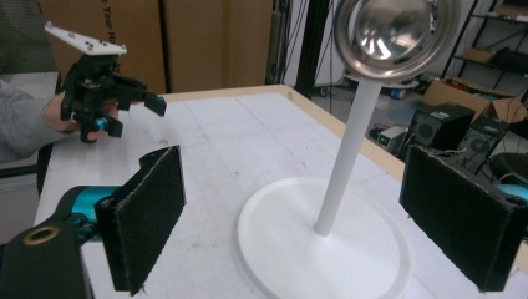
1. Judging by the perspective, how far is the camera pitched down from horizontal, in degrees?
31°
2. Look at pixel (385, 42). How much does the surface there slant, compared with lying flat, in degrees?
86°
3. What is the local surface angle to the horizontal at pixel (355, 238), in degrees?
0°
